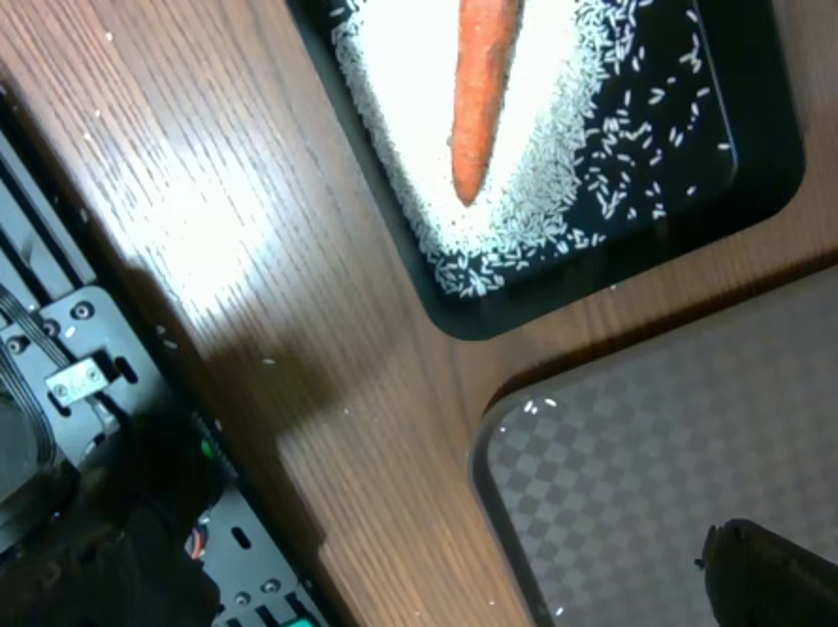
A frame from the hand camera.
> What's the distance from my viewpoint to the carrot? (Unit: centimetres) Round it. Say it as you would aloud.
Twenty-seven centimetres
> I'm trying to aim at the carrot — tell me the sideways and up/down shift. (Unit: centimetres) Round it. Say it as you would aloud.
Right: three centimetres; up: six centimetres
